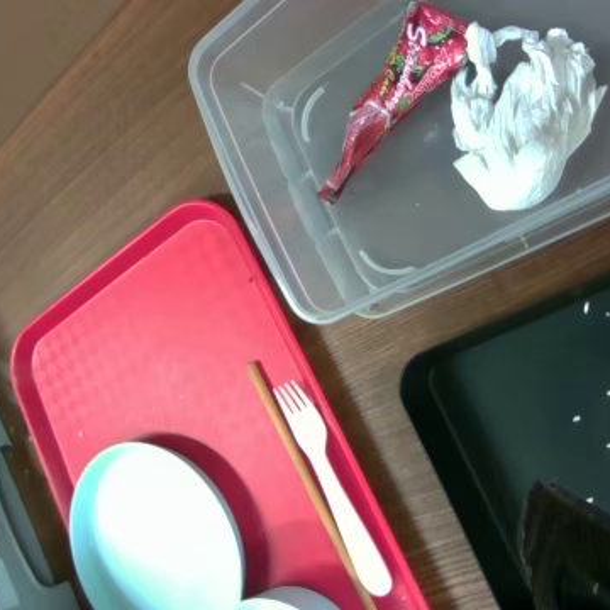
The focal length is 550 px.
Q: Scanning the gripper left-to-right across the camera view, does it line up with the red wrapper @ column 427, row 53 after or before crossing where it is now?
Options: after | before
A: after
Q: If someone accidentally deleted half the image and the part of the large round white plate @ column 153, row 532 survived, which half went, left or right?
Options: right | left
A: right
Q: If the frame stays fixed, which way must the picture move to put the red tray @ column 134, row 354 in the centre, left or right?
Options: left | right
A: right
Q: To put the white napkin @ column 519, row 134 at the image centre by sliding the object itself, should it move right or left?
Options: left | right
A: left
